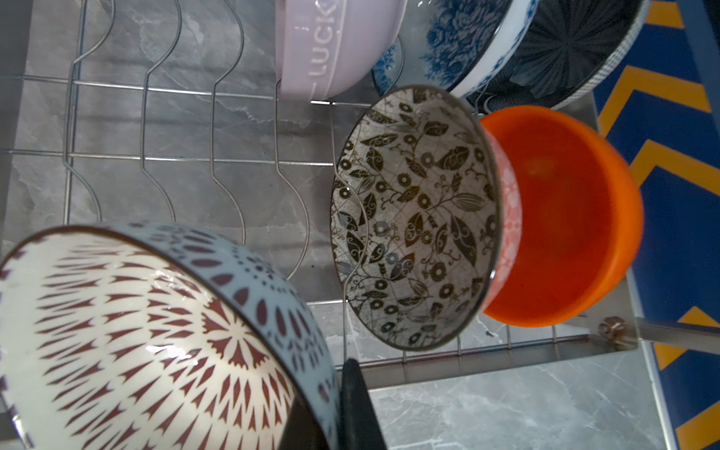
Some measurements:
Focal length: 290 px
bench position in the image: not in frame
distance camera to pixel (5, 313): 8.0 centimeters
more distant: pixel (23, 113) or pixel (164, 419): pixel (23, 113)
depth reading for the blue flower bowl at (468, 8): 20.7 centimeters
